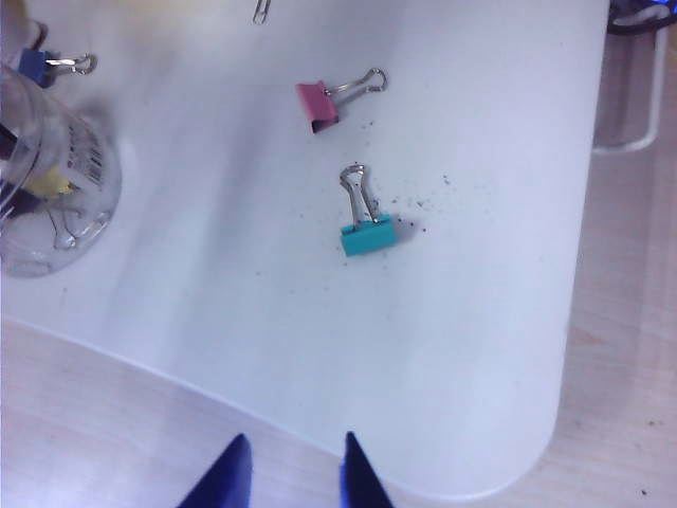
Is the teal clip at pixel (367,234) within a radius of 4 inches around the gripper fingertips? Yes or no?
No

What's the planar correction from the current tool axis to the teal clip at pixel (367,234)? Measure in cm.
The alignment correction needed for the teal clip at pixel (367,234) in gripper coordinates is 1.7 centimeters to the right and 3.0 centimeters down.

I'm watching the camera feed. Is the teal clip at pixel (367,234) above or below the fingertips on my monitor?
In the image, the teal clip at pixel (367,234) is above the fingertips.

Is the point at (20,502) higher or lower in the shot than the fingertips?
The point at (20,502) is lower in the shot.

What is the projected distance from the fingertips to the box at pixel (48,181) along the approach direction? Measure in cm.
Roughly 16.8 centimeters.

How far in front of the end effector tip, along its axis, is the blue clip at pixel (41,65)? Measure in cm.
About 26.2 centimeters, forward only.

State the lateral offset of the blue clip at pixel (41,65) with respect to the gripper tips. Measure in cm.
19.2 centimeters to the left to line up with the blue clip at pixel (41,65).

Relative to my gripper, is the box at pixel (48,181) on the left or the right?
Left!

